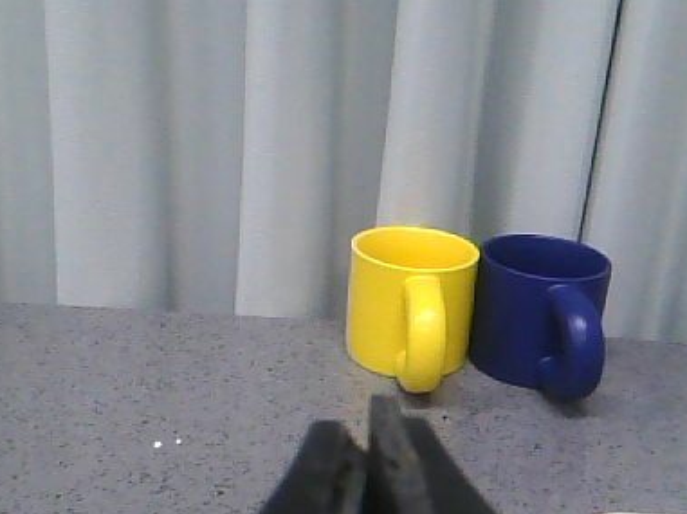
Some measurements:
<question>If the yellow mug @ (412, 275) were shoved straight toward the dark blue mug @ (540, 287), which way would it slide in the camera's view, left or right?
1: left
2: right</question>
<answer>2</answer>
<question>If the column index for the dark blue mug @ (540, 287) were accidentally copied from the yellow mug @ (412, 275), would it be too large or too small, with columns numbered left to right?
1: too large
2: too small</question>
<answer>2</answer>
